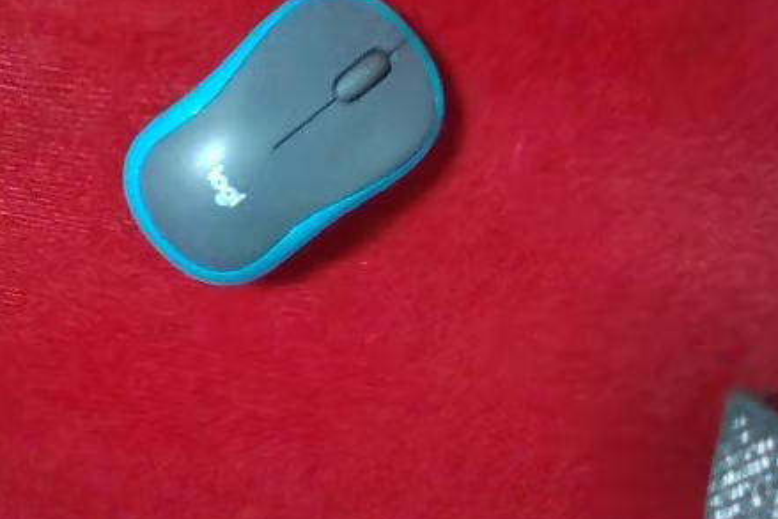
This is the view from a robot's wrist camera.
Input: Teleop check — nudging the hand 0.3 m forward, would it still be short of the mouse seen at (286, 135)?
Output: no
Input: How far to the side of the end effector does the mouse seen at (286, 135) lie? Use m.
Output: 0.011 m right, more or less.
